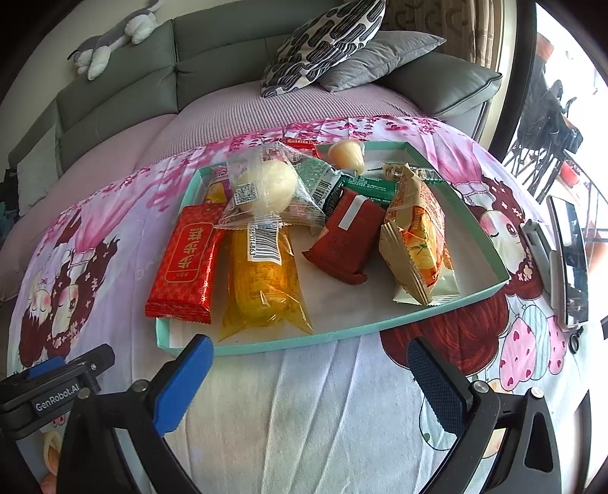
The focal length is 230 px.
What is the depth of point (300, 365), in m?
0.159
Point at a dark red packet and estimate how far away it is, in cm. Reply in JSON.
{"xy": [344, 243], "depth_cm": 17.9}
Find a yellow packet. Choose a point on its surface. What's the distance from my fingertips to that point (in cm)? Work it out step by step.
Where the fingertips would meet: at (310, 332), depth ≈ 12.9 cm
Yellow packet: at (262, 288), depth ≈ 14.8 cm
Ahead = object depth - fingertip depth = 14.8 - 12.9 = 1.9 cm
Right of the fingertips ≈ -3.0 cm
Down from the fingertips ≈ -2.3 cm
Straight-line distance = sqrt(ahead^2 + right^2 + down^2) = sqrt(1.9^2 + (-3.0)^2 + (-2.3)^2) = 4.2 cm
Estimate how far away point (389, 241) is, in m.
0.135
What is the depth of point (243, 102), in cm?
46.0
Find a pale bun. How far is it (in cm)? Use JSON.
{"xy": [265, 186], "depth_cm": 16.7}
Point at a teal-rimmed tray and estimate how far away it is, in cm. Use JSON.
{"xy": [378, 325], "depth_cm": 14.9}
